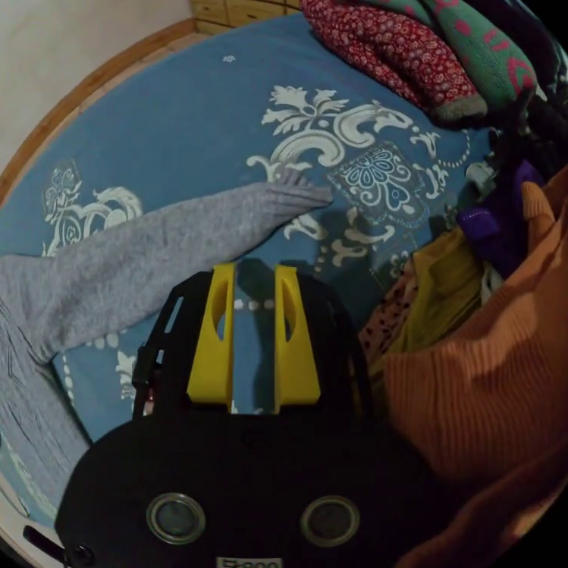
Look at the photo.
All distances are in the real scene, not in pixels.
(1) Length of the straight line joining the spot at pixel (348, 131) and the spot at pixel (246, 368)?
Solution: Close to 339mm.
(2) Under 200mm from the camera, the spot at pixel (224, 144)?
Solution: no
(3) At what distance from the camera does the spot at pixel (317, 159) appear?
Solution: The spot at pixel (317, 159) sits about 247mm away.
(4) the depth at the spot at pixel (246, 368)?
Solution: 235mm from the camera.
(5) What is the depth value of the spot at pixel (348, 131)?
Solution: About 249mm.
